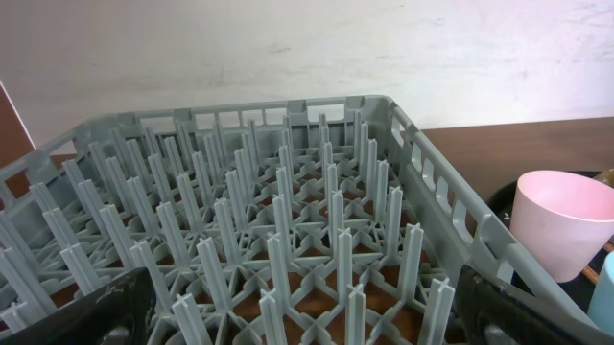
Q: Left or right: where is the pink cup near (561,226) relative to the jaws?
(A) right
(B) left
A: A
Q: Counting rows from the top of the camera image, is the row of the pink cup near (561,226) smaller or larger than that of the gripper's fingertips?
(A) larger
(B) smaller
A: B
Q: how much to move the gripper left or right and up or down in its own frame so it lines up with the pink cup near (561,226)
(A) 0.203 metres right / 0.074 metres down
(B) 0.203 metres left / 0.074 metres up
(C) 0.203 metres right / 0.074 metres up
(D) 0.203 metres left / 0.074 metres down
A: A
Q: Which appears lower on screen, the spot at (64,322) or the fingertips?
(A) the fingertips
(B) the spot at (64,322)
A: B
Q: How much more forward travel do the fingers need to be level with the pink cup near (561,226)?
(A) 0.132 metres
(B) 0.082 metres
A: A
